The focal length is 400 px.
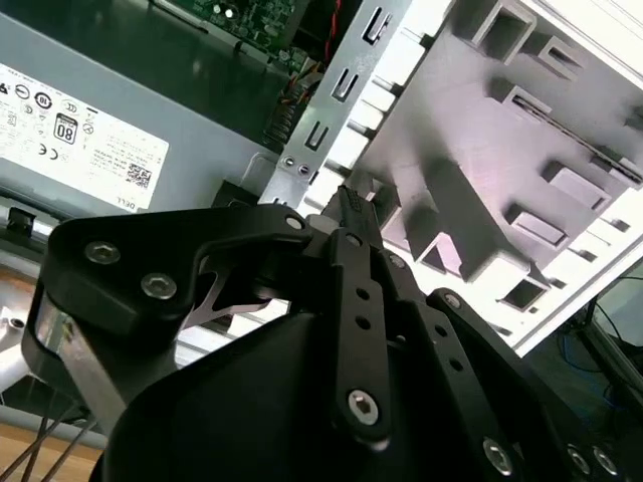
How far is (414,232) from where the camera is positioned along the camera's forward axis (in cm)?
37.4

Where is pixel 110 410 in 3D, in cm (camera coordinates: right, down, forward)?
(-3.7, 3.0, 6.9)

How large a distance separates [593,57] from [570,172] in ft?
0.287

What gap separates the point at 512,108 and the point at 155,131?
0.265 meters

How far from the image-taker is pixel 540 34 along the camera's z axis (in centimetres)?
25.8

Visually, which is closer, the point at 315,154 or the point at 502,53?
the point at 315,154

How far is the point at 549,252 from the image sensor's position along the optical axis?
0.384 m

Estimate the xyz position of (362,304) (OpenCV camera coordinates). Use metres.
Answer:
(0.010, 0.016, 0.093)

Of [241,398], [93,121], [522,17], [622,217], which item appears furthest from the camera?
[622,217]

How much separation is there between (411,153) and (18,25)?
0.265 m

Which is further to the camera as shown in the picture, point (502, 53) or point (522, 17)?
point (502, 53)

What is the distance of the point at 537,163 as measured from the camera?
33.4cm

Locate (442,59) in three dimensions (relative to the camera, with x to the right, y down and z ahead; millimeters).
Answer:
(91, -133, 294)

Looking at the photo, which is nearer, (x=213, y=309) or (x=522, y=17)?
(x=213, y=309)

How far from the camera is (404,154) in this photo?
13.16 inches

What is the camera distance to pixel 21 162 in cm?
17.8

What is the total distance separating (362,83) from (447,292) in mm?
90

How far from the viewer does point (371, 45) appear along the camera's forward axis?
0.151 meters

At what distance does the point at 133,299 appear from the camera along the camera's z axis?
72 millimetres

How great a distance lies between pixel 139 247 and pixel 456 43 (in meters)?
0.284

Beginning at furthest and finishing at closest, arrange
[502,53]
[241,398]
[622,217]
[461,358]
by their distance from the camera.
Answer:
[622,217]
[502,53]
[461,358]
[241,398]

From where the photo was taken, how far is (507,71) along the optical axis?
29.6 centimetres
